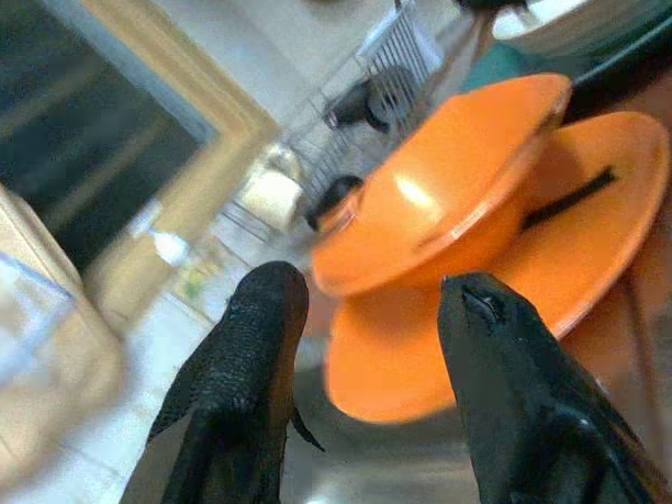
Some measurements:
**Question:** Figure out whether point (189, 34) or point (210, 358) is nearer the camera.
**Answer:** point (210, 358)

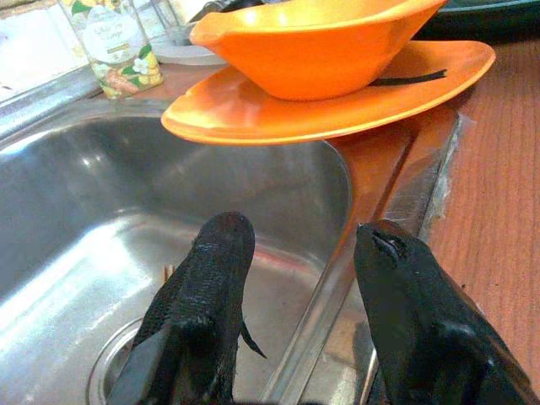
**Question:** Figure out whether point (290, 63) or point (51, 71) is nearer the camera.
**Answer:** point (290, 63)

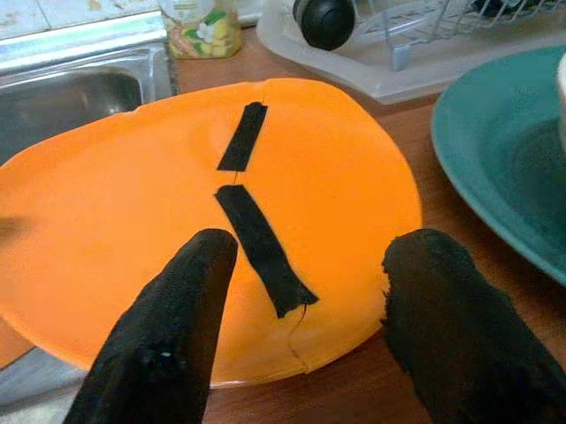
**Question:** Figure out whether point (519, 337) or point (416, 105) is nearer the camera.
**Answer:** point (519, 337)

